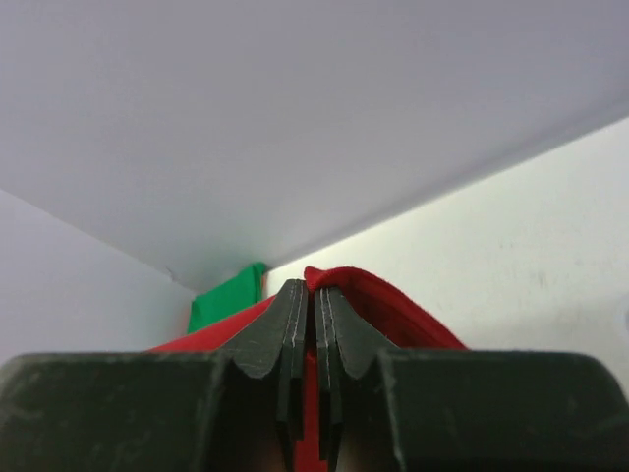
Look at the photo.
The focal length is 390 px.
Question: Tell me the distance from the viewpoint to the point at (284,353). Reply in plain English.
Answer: Depth: 3.0 inches.

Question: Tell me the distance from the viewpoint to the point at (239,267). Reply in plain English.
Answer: Depth: 42.4 inches.

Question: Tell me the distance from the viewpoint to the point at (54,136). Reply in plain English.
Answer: Depth: 29.2 inches.

